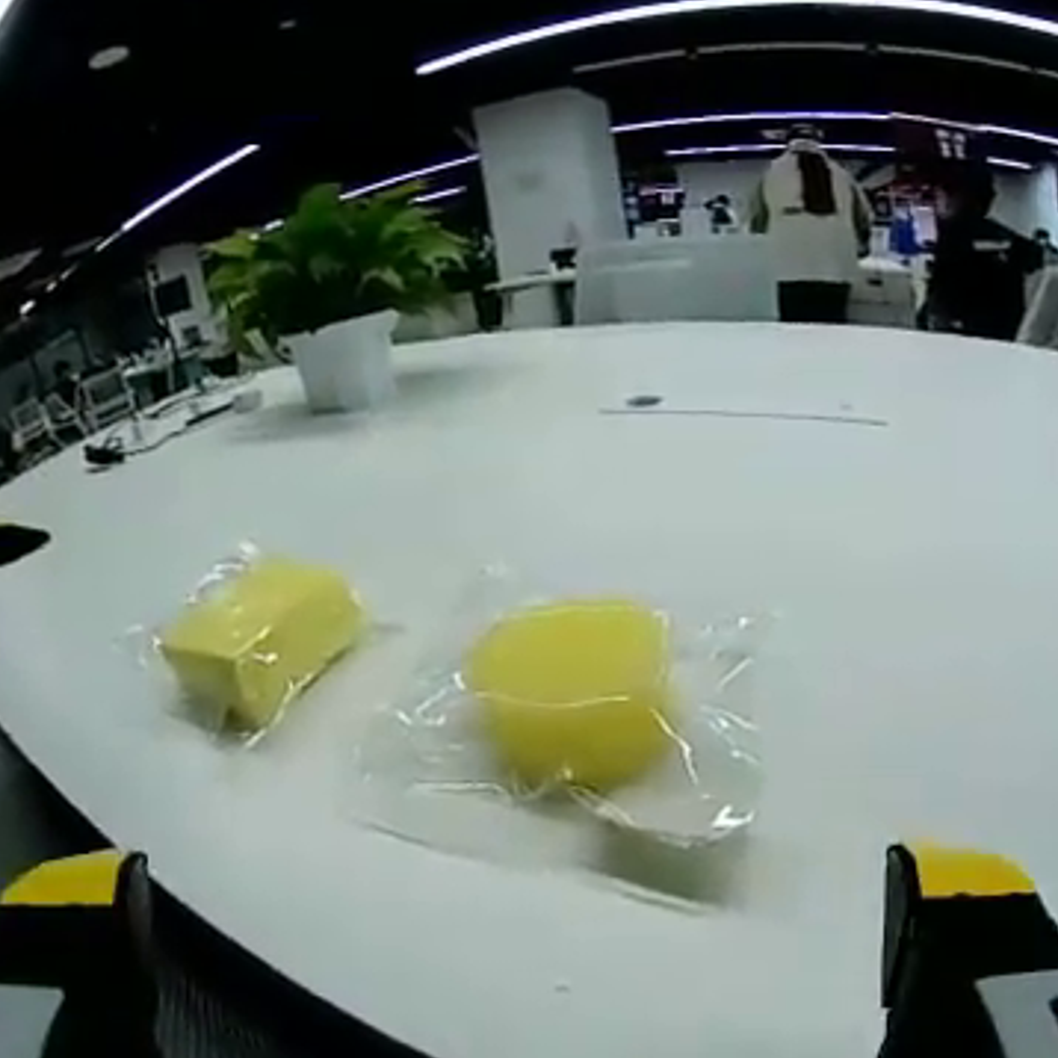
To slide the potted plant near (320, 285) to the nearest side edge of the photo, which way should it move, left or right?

left

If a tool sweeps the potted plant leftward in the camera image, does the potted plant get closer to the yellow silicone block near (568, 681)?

no

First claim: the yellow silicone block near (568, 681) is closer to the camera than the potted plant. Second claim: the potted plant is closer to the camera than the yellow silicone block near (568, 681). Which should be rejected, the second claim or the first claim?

the second claim

